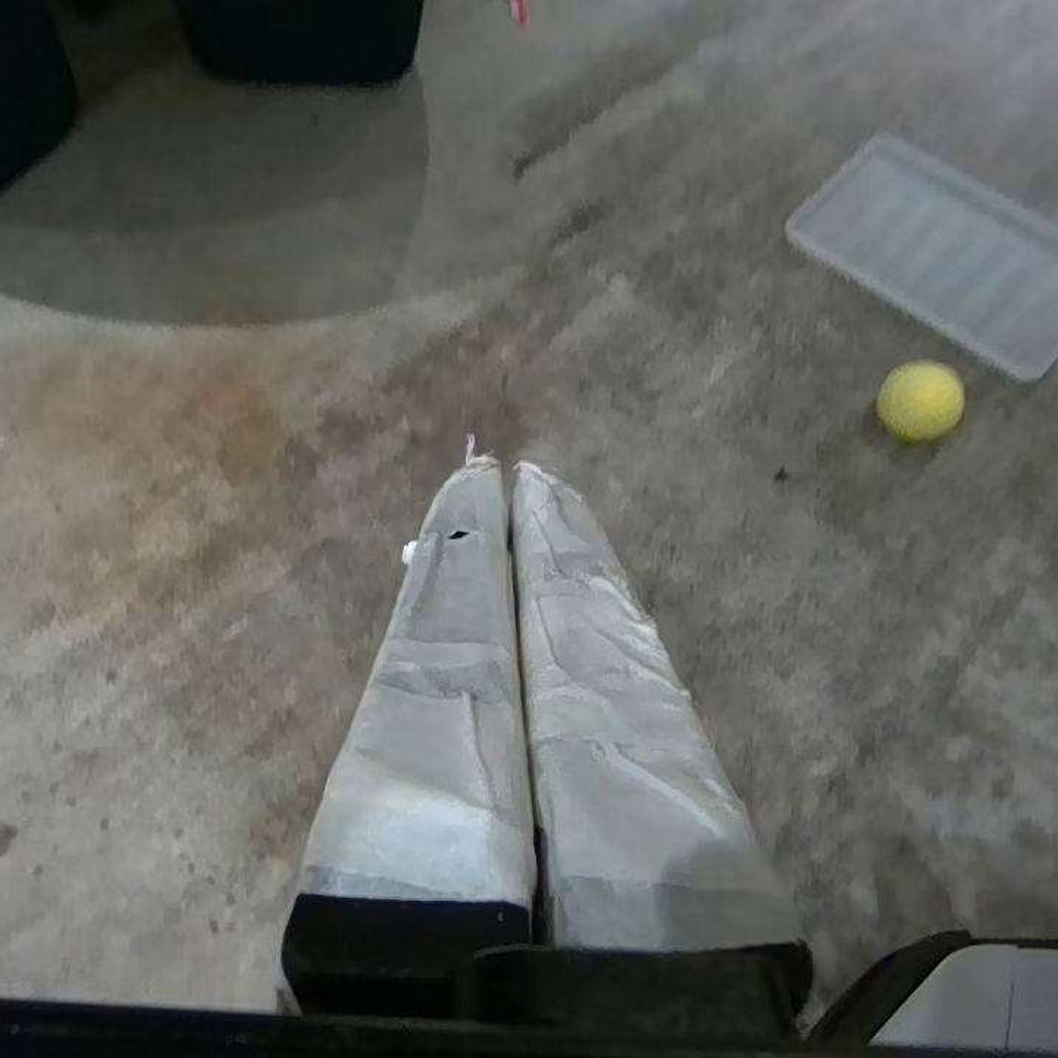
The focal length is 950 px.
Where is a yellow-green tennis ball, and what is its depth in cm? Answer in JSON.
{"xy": [919, 398], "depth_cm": 78.4}
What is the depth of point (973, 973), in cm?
41.5
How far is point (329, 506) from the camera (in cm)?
80.8
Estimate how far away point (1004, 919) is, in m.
0.652
